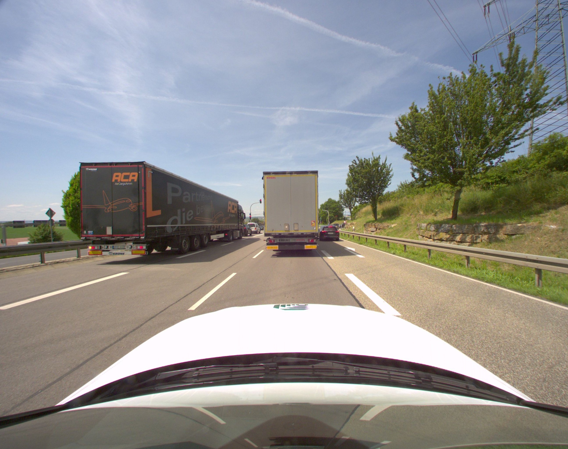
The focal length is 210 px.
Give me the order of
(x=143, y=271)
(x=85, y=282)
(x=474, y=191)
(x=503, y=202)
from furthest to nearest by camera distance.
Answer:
(x=474, y=191), (x=503, y=202), (x=143, y=271), (x=85, y=282)

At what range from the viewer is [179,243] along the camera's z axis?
1078 centimetres

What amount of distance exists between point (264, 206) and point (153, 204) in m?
4.51

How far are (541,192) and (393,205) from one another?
47.3ft

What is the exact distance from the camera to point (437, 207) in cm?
1572

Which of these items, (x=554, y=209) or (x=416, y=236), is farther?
(x=416, y=236)

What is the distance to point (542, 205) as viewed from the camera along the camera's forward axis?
29.8ft

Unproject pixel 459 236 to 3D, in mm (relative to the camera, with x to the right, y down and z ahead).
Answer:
(8274, 650, 10236)

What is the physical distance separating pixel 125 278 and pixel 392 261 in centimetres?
933

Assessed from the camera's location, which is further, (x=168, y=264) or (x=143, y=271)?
(x=168, y=264)

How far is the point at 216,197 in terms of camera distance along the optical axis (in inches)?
621

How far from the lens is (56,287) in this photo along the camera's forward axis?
5.31 metres

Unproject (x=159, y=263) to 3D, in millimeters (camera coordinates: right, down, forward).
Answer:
(-5204, 1611, 8620)

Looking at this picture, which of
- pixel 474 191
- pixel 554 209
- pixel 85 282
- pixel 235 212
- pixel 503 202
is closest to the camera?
pixel 85 282

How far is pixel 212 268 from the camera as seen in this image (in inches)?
292

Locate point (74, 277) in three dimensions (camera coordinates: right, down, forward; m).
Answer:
(-6.43, 1.61, 6.40)

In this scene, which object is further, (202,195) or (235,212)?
(235,212)

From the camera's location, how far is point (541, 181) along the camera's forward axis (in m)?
10.5

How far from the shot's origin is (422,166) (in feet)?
32.5

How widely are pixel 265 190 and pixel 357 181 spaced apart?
15.0 m

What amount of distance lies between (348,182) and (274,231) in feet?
51.2

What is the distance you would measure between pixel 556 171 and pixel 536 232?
580 cm

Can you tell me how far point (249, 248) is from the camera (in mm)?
13609
